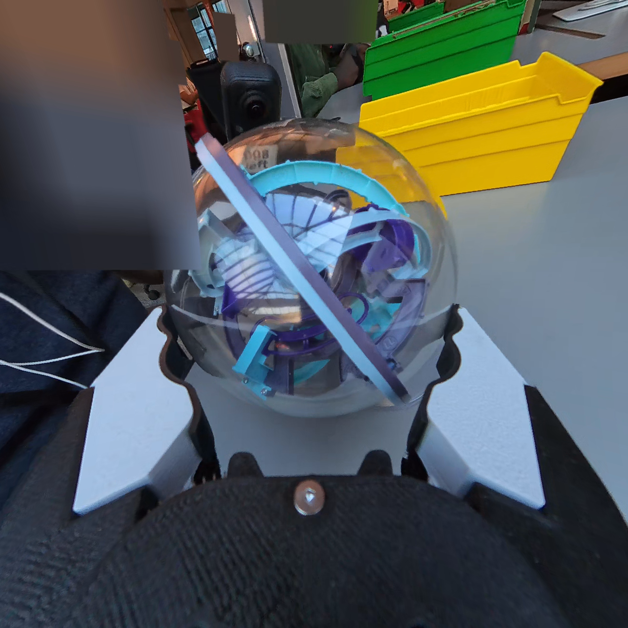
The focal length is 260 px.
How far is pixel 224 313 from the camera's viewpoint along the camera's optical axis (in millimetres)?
100

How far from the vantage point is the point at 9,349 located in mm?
196

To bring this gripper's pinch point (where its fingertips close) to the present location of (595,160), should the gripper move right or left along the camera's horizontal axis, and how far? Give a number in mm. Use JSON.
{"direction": "right", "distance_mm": 379}

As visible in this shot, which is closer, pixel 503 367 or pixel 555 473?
pixel 555 473

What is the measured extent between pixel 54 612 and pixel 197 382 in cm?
26.4

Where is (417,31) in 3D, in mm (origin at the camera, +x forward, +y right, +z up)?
(503, 198, 539)

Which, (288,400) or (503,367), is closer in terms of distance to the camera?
(503,367)

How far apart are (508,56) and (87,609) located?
839mm

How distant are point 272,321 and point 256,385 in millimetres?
30

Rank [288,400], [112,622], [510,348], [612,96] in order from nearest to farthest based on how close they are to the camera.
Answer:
[112,622], [288,400], [510,348], [612,96]

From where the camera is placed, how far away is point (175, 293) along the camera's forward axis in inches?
4.32

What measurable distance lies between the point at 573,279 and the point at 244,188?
309 mm

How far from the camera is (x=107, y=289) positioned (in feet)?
0.872

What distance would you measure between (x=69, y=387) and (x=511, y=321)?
39.3 centimetres

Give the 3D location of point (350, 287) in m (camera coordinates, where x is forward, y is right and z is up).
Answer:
(0.097, 0.014, 0.010)

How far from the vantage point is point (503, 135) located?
1.052 ft

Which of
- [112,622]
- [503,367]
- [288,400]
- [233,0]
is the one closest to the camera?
[112,622]

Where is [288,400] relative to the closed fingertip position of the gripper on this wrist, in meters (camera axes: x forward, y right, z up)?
(-0.044, -0.009, -0.049)

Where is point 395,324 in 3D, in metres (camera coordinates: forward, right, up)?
(0.101, 0.031, -0.004)

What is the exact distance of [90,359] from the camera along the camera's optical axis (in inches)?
9.78

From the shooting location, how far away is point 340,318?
84 mm

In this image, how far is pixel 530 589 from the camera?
0.040 m

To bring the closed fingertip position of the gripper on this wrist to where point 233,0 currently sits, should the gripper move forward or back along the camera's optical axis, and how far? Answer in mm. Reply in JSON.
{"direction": "forward", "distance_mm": 421}

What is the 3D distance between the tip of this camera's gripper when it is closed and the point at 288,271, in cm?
7.2

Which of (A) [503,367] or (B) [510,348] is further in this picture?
(B) [510,348]

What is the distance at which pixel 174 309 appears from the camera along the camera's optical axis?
110 millimetres

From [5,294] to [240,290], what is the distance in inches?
9.08
